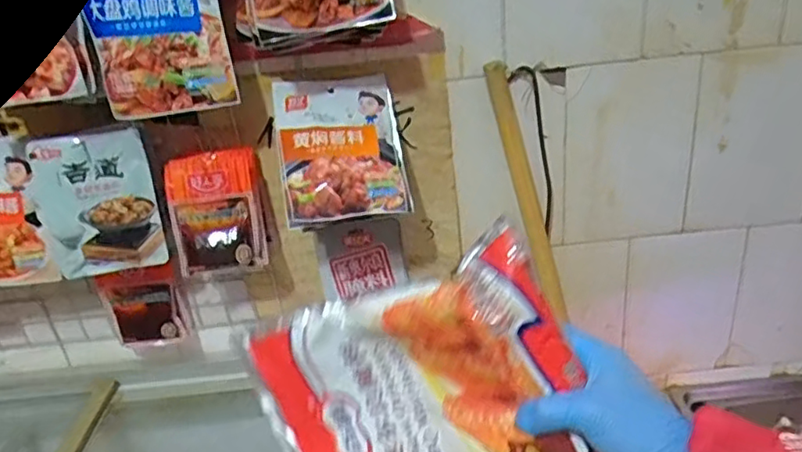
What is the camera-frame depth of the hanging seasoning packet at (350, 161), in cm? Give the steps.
Edges: (330, 80), (350, 218)
Actual span across the line of sight ≈ 19.2 cm
Span in the image = √((350 − 330)² + (218 − 80)²) = 139 px
Focal length ≈ 610 px
Depth = focal length × actual span ÷ span in the image = 610 × 19.2 ÷ 139 = 84.3 cm
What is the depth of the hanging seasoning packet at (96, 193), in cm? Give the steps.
Edges: (82, 133), (106, 273)
Actual span across the line of sight ≈ 20.3 cm
Span in the image = √((106 − 82)² + (273 − 133)²) = 142 px
Depth = focal length × actual span ÷ span in the image = 610 × 20.3 ÷ 142 = 87.2 cm
